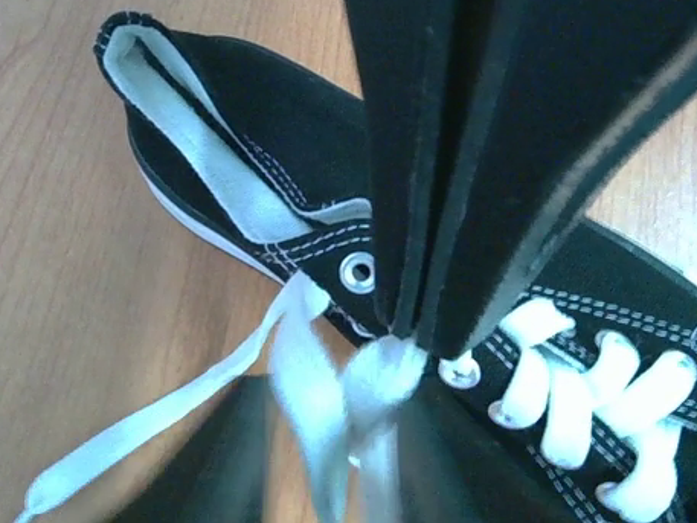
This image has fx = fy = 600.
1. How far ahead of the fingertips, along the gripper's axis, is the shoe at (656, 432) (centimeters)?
3.2 cm
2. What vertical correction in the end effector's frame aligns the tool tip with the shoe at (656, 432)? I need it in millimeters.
37 mm down
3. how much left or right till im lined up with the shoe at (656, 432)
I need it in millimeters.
76 mm right
